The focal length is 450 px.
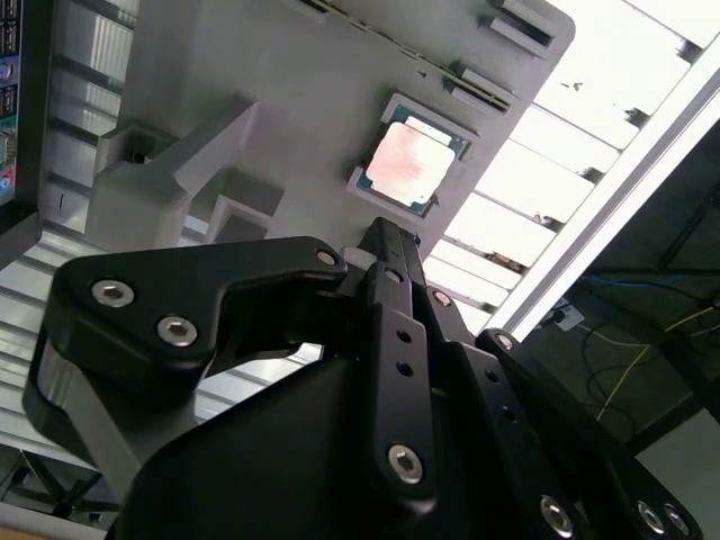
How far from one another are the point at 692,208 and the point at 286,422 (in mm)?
1355

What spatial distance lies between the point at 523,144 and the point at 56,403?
27.1 centimetres

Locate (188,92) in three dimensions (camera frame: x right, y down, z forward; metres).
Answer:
(-0.100, -0.102, 0.260)

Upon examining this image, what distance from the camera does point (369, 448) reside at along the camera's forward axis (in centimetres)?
6.4

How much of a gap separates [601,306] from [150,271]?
4.560 ft

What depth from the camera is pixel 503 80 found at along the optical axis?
248 mm

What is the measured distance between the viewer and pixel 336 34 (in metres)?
0.24

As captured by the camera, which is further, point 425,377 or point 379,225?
point 379,225

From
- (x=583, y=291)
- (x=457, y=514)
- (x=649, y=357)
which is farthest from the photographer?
(x=649, y=357)

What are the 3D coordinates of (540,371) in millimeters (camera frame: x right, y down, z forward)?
(47, 27, 113)

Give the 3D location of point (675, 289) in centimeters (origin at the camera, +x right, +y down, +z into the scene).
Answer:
(88.0, 6.4, 122.2)

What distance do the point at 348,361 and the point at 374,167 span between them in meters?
0.19

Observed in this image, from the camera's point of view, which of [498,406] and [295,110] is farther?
[295,110]

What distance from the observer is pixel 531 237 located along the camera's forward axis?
0.31 meters

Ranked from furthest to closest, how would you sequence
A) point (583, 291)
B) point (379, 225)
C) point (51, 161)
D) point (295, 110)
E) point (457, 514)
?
1. point (583, 291)
2. point (51, 161)
3. point (295, 110)
4. point (379, 225)
5. point (457, 514)

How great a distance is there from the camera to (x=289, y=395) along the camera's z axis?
7.7 cm

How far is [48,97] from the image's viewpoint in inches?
10.07

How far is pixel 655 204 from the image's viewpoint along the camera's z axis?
1.11 metres

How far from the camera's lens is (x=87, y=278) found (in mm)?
73

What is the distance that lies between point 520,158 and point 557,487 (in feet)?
0.79

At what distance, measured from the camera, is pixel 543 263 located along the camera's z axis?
318 millimetres

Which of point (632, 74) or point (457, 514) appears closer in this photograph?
point (457, 514)

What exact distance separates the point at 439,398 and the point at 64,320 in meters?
0.07
